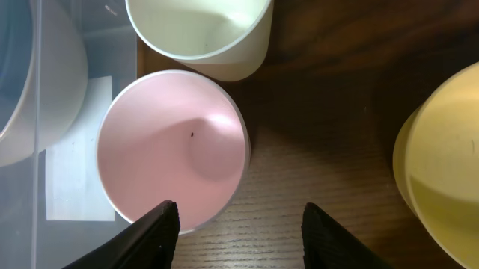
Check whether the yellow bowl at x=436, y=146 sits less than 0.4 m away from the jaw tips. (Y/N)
Y.
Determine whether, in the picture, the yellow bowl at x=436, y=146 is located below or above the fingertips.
In the picture, the yellow bowl at x=436, y=146 is above the fingertips.
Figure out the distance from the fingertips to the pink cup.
I estimate 0.103 m.
